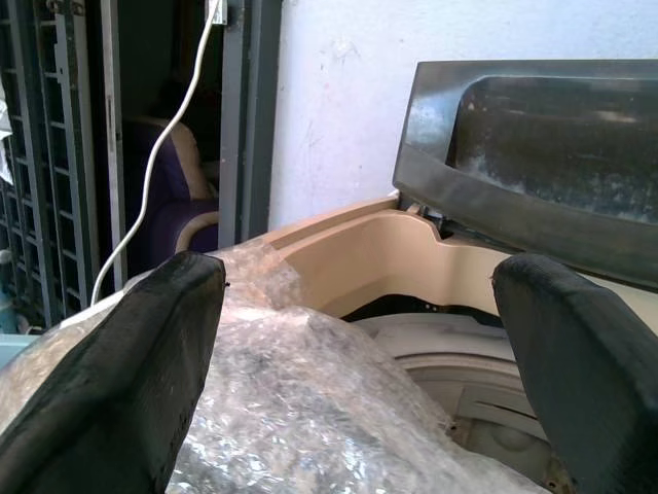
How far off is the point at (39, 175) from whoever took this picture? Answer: 1278 mm
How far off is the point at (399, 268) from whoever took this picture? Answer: 457 mm
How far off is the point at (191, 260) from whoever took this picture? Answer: 91 mm
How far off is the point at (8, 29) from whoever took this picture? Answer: 1236 mm
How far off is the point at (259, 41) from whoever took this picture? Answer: 707 mm
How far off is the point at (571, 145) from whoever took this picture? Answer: 374 mm
